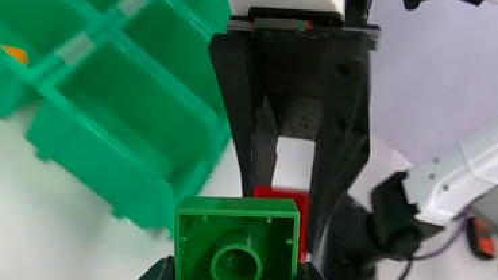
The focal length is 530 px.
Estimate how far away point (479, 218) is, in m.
1.06
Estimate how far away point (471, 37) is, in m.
0.77
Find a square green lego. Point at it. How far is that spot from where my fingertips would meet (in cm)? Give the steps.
Where the fingertips would meet: pixel (236, 270), depth ≈ 14.9 cm
Square green lego: pixel (236, 244), depth ≈ 13.0 cm
Ahead = object depth − fingertip depth = 13.0 − 14.9 = -1.9 cm
Right of the fingertips ≈ 0.1 cm
Down from the fingertips ≈ -0.9 cm
Total distance = √(ahead² + right² + down²) = √((-1.9)² + 0.1² + (-0.9)²) = 2.1 cm
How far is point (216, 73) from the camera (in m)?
0.28
